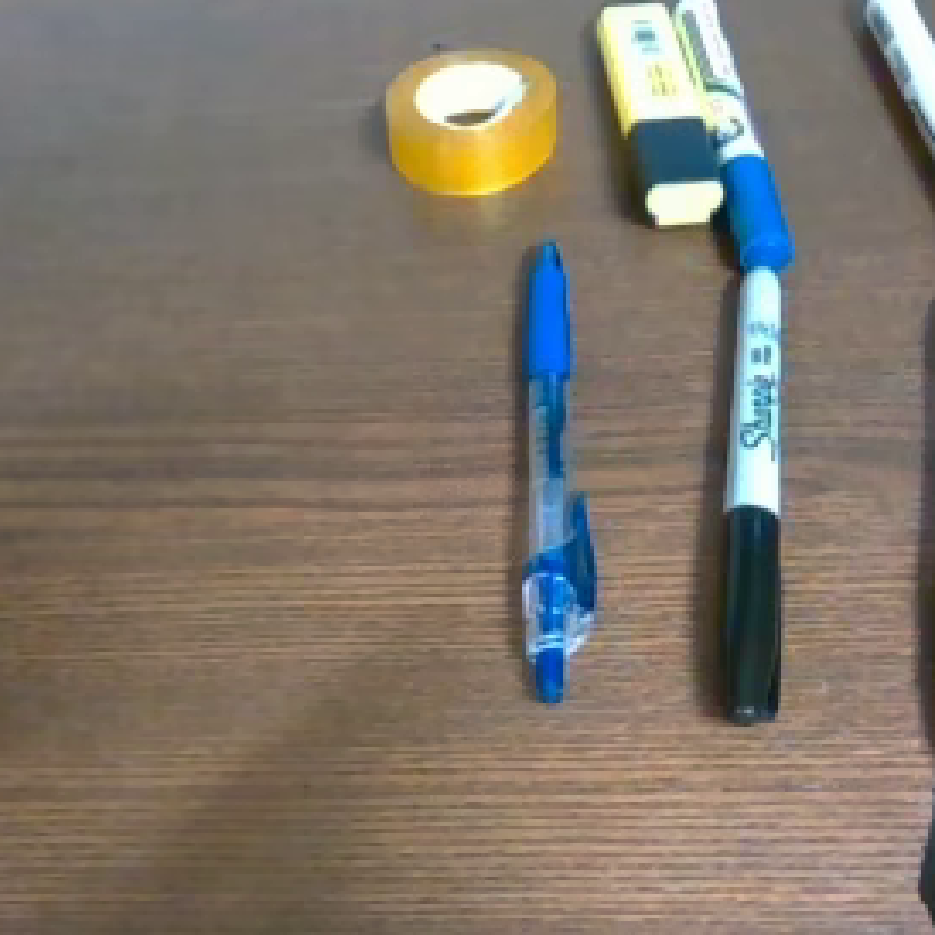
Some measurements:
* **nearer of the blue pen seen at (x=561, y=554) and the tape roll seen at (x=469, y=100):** the blue pen
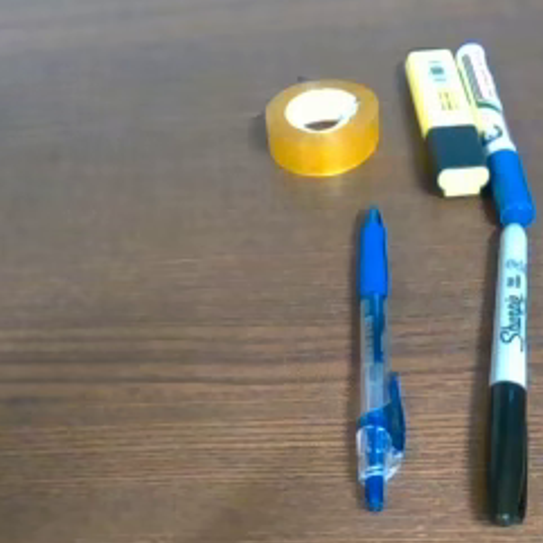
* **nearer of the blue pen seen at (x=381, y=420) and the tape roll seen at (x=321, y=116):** the blue pen
